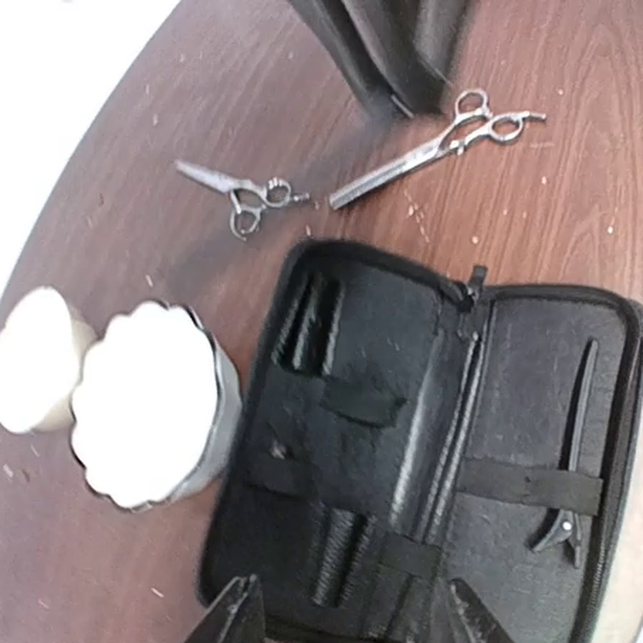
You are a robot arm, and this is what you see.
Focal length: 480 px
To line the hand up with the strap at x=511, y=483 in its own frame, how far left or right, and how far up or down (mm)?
Right 84 millimetres and down 67 millimetres
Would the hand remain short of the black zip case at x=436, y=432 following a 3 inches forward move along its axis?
Yep
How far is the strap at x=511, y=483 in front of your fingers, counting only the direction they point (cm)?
11.8 centimetres
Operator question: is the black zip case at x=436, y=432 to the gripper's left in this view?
Nope
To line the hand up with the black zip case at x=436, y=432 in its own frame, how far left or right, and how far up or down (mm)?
Right 48 millimetres and down 56 millimetres
